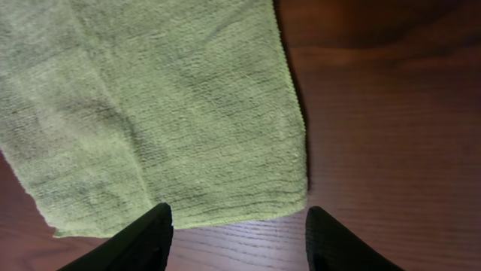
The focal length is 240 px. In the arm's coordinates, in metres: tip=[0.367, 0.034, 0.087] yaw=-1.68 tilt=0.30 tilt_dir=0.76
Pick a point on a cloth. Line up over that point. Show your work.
Cloth: pixel (151, 117)
Where the gripper would land: (268, 151)
Gap right in the picture ≈ -0.101 m
Gap up in the picture ≈ 0.021 m
Picture right, in the arm's axes = (cos(yaw), sin(yaw)) = (cos(-1.68), sin(-1.68)) = (-0.109, -0.994)
Picture up, in the arm's axes = (-sin(yaw), cos(yaw)) = (0.994, -0.109)
Move = gap right × picture right + gap up × picture up = -0.101 × (-0.109, -0.994) + 0.021 × (0.994, -0.109) = (0.032, 0.098) m
Target = tip + move = (0.367, 0.034) + (0.032, 0.098) = (0.399, 0.132) m
Length of the move = √(0.032² + 0.098²) = 0.103 m
Lined up before moving (within 0.02 m)? 0.103 ≥ 0.02, so no
